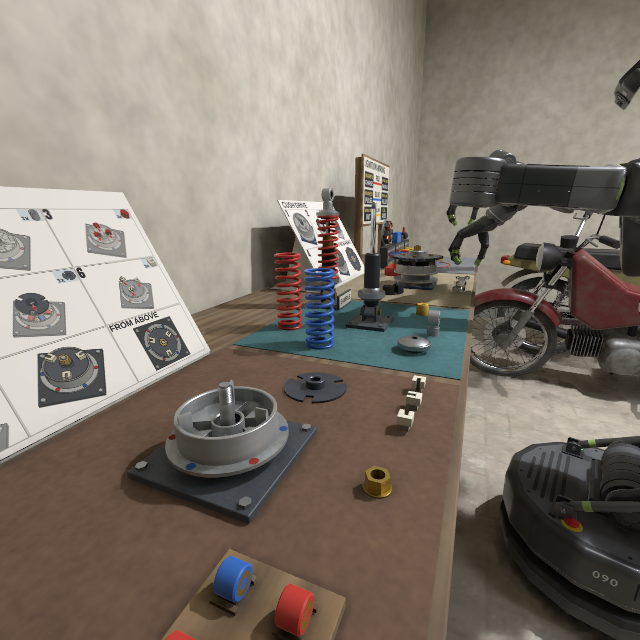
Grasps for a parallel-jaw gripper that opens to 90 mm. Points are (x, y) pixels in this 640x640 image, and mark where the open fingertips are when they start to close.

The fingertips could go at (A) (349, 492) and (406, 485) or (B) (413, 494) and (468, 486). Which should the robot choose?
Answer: A

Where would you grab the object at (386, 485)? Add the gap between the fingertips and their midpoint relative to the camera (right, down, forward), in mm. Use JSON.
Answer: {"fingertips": [[351, 482], [403, 488]], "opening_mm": 44, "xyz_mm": [49, 141, 309]}

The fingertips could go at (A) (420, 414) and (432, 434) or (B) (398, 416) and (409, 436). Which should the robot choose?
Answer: B

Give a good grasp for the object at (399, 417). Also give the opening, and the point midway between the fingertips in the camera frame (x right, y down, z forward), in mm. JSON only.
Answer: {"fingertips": [[386, 421], [423, 429]], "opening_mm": 40, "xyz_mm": [92, 115, 393]}

